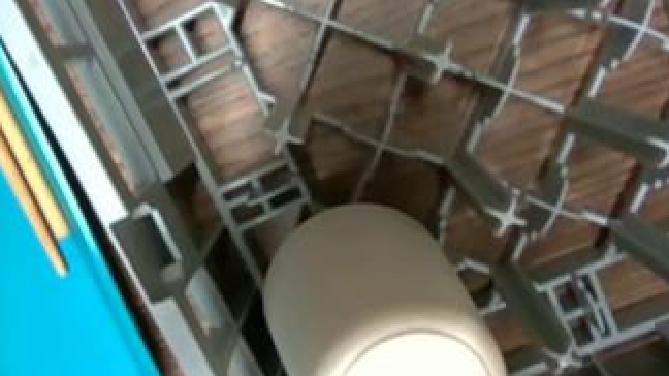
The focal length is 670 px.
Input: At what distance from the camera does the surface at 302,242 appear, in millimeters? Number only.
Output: 240
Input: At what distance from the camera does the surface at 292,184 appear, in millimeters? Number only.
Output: 286
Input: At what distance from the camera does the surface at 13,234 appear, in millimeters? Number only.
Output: 306
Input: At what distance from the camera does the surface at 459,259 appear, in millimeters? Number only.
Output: 296
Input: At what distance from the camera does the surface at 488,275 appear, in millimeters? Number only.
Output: 307
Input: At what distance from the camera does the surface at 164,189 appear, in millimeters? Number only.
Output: 237
